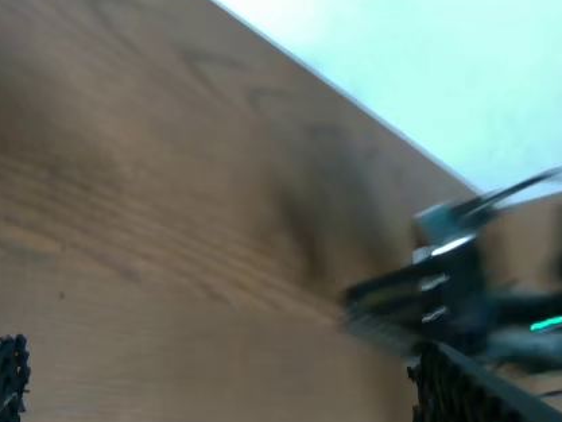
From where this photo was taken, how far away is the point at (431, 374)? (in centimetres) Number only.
9.3
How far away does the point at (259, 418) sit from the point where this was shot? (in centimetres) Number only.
40.4
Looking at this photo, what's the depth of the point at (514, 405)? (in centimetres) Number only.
7.1
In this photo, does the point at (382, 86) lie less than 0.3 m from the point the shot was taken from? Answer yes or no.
No
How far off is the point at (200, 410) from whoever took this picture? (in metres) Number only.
0.360
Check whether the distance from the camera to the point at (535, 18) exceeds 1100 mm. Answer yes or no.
No
